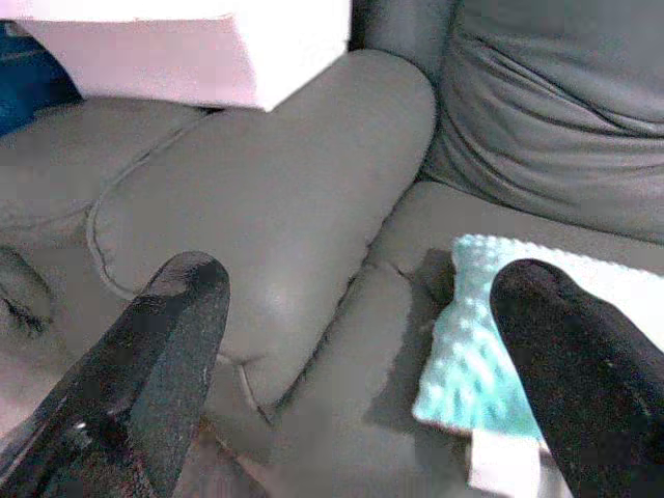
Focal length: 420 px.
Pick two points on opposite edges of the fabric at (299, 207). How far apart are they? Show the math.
Physical span ≈ 23.5 cm
Edge pixels: (197, 127), (363, 257)
Apparent span = √((363 − 197)² + (257 − 127)²) = 211 px
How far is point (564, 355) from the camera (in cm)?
7.4
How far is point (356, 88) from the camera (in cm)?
57.8
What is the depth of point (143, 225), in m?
0.362
